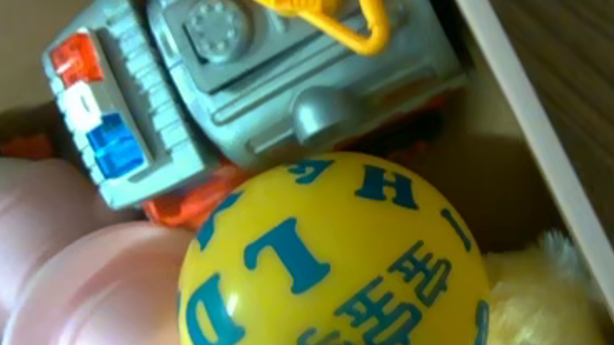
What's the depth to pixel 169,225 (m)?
0.134 metres.
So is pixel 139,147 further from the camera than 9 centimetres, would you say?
Yep.
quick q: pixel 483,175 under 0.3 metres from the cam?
Yep.
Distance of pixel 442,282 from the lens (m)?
0.097 metres.
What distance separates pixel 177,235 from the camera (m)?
0.137 metres.
